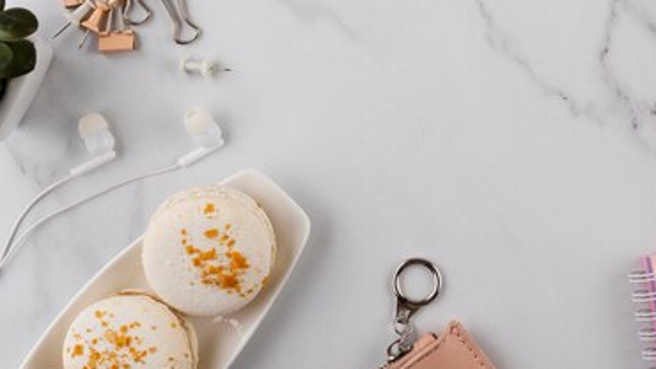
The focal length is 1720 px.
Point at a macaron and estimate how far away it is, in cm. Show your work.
Pixel: (208, 251)
Endpoints: (149, 284), (266, 217)
Span in pixels = sqrt((266 - 149)^2 + (284 - 217)^2) = 135 px
Real span ≈ 5.9 cm
Depth = focal length * real span / span in pixels = 1720 * 5.9 / 135 = 75.2 cm
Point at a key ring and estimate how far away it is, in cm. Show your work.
Pixel: (410, 306)
Endpoints: (392, 362), (424, 258)
Span in pixels = sqrt((424 - 392)^2 + (362 - 258)^2) = 109 px
Real span ≈ 5.0 cm
Depth = focal length * real span / span in pixels = 1720 * 5.0 / 109 = 78.9 cm
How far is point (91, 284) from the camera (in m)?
0.773
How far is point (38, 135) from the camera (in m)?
0.793
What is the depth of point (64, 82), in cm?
79.4
